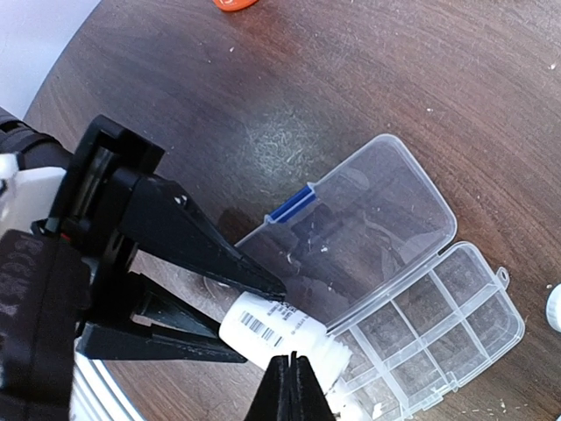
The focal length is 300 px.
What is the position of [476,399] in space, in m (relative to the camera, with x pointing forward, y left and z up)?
(0.123, -0.112, -0.111)

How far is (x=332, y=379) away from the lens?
10.8 centimetres

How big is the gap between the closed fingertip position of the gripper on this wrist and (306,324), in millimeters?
28

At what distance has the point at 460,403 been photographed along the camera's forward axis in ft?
0.413

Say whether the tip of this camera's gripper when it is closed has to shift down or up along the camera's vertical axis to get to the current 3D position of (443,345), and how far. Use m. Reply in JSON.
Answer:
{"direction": "down", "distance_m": 0.021}

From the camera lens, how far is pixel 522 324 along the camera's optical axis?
0.123m

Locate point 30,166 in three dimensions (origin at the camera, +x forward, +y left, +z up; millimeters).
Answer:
(89, 103, 17)

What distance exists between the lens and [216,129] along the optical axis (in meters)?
0.208

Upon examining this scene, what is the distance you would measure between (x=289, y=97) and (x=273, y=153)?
4.1 centimetres

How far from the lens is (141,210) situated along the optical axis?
92 millimetres

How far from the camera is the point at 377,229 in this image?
0.161 m

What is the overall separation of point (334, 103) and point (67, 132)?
314 millimetres

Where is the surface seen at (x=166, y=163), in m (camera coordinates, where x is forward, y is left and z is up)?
(0.218, 0.092, 0.035)

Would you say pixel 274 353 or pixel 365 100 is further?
pixel 365 100

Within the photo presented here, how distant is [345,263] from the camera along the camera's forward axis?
16.3 cm

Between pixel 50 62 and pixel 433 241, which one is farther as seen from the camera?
pixel 50 62

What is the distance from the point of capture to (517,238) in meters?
0.133

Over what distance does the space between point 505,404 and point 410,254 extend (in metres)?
0.116

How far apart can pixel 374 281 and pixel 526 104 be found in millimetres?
153

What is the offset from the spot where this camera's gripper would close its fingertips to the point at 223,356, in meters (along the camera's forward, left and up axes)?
(0.028, 0.029, -0.012)

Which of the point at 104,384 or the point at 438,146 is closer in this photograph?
the point at 438,146

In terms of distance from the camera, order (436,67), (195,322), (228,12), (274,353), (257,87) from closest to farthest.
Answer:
(274,353)
(195,322)
(436,67)
(257,87)
(228,12)

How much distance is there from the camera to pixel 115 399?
0.653 ft

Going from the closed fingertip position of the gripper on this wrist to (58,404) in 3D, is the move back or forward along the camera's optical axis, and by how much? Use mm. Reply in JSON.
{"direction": "back", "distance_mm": 66}

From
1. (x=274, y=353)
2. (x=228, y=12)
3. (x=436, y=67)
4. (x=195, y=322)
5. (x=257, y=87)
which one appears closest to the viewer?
(x=274, y=353)

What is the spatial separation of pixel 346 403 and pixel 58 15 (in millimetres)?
658

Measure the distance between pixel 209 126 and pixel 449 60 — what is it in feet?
0.584
